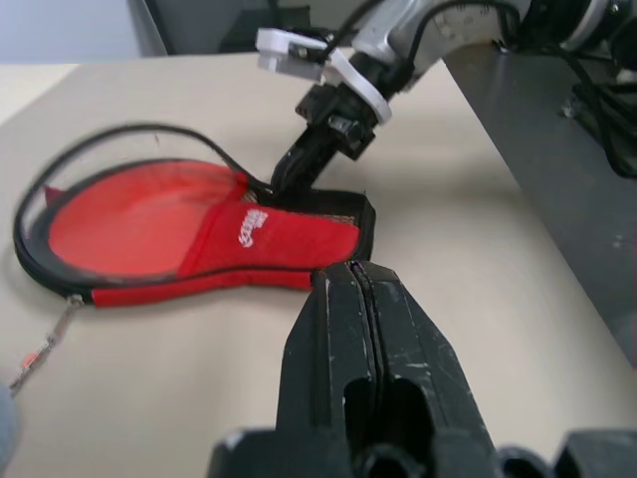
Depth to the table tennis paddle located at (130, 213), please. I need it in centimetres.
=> It's about 32.2 centimetres away.
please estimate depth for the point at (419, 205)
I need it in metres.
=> Maybe 0.325 metres.
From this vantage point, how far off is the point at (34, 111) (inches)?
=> The depth is 19.9 inches.
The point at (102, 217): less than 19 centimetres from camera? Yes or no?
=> No
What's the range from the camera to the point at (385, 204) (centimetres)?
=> Approximately 32.6 centimetres.
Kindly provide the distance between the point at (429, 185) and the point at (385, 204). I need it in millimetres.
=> About 49 millimetres.
